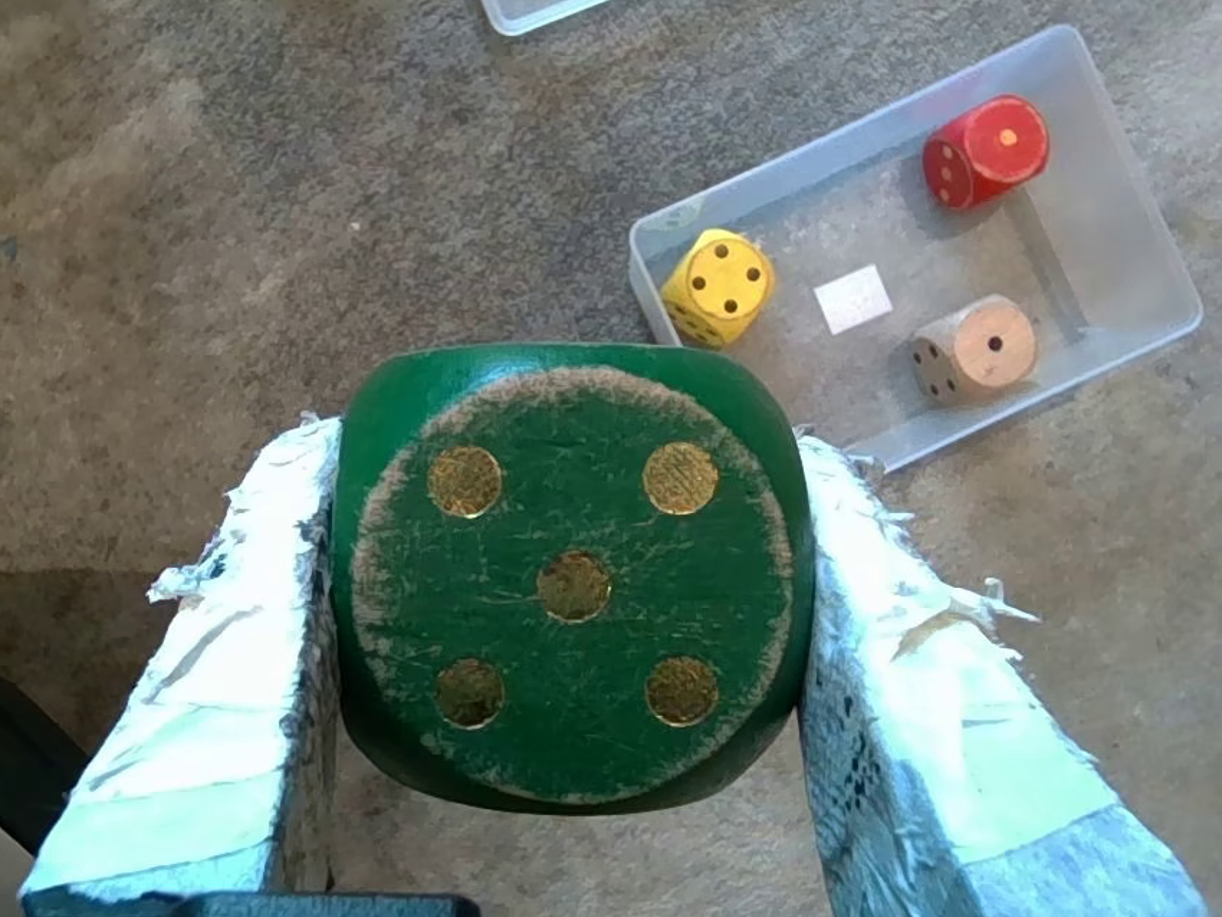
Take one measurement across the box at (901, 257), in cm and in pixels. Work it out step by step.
Real size ≈ 19.3 cm
Edges: (841, 129), (980, 427)
Size in pixels = √((980 - 841)² + (427 - 129)²) = 329 px
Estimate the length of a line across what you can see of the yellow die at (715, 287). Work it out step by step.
Real size ≈ 5.1 cm
Edges: (681, 262), (754, 316)
Size in pixels = √((754 - 681)² + (316 - 262)²) = 91 px
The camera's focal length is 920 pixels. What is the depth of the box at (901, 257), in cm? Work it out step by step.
Depth = focal length × real size / size in pixels = 920 × 19.3 / 329 = 54.0 cm
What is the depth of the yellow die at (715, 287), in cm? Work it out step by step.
Depth = focal length × real size / size in pixels = 920 × 5.1 / 91 = 51.6 cm
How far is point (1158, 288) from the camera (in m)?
0.513
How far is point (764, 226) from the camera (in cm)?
56.7
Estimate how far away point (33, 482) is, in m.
0.575
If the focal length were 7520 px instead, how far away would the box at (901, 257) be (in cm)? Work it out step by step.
Depth = focal length × real size / size in pixels = 7520 × 19.3 / 329 = 441.1 cm
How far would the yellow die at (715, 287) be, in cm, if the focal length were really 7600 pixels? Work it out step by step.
Depth = focal length × real size / size in pixels = 7600 × 5.1 / 91 = 425.9 cm
